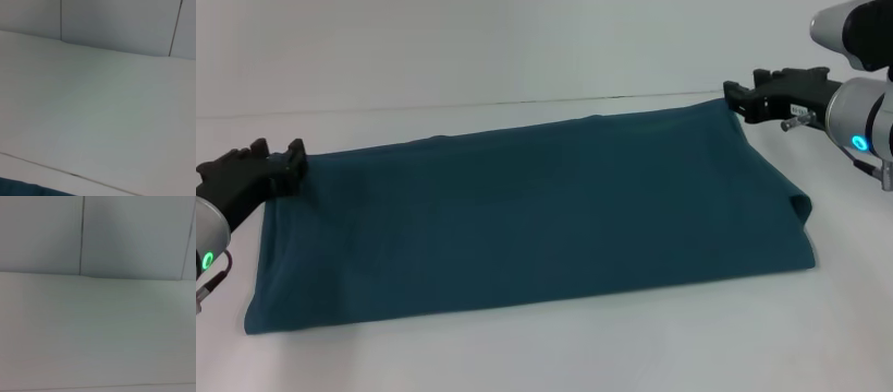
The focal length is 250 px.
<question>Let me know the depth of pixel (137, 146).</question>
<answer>Pixel (137, 146) sits 42.0 cm from the camera.</answer>
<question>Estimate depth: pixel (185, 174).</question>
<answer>The camera is separated from pixel (185, 174) by 37.1 cm.</answer>
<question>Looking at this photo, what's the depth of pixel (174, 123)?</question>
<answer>The range from the camera to pixel (174, 123) is 49.3 cm.</answer>
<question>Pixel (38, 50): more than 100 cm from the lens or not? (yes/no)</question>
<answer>No.</answer>
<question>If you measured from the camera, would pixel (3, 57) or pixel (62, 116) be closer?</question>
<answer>Out of pixel (3, 57) and pixel (62, 116), closest to the camera is pixel (62, 116).</answer>
